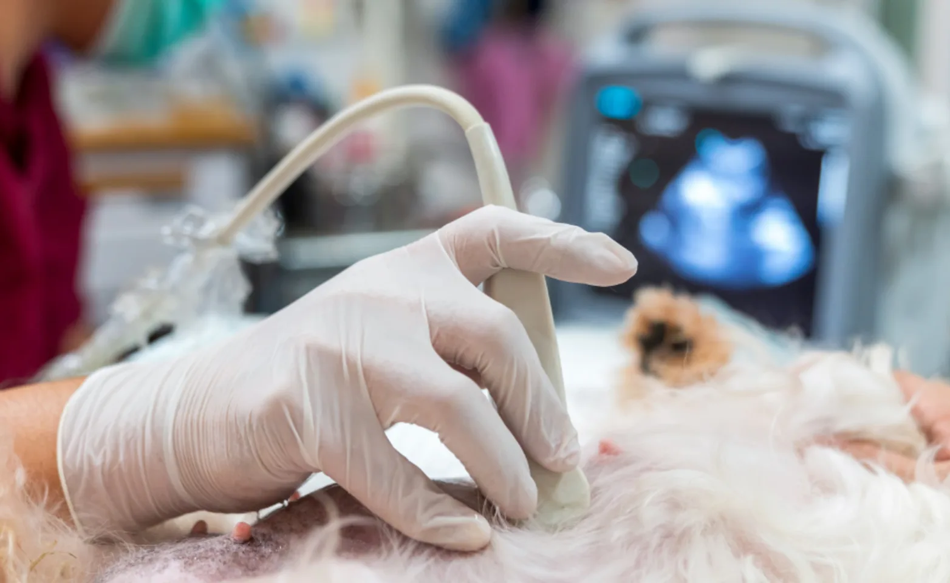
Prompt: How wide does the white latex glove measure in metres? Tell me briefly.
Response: Close to 0.085 m.

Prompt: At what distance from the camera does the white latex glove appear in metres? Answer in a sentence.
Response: It's about 0.415 m away.

